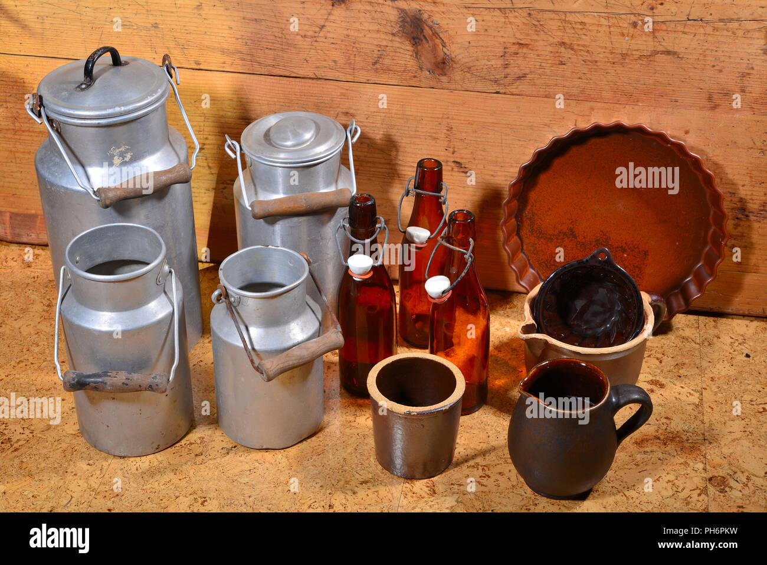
How big is the brown glazed dish along its longest side (m)? Answer in JSON. Answer: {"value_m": 0.27}
What's the camera's distance to the stoneware pot at (599, 356) (m)? Answer in JSON. Answer: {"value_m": 1.47}
the brown ceramic jug broader than 0.25 m
Answer in JSON. Answer: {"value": false}
How wide is the stoneware pot at (599, 356), so I know how far to open the claw (m)? Answer in JSON. Answer: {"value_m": 0.14}
The large aluminum milk can at (117, 160) is how far from the camera (m)? Answer in JSON. Answer: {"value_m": 1.51}
Tell me the width of the amber glass bottle at (365, 304) in the real world. (in m) Answer in JSON. Answer: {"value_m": 0.07}
Hey, how wide's the large aluminum milk can at (117, 160) (m)? Answer in JSON. Answer: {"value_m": 0.19}
